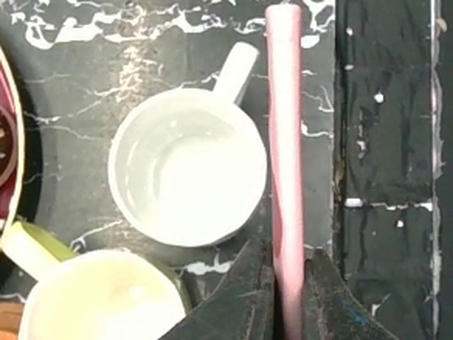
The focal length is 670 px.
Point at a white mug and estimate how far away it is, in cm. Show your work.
Position in the image: (103, 306)
Edge pixels: (26, 298), (180, 295)
Apparent size = sqrt((180 - 26)**2 + (298 - 295)**2) = 154 px
True size ~ 7.6 cm
Depth = focal length * true size / apparent size = 670 * 7.6 / 154 = 33.1 cm
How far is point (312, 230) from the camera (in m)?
0.463
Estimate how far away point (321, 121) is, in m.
0.470
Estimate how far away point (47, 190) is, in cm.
45.1
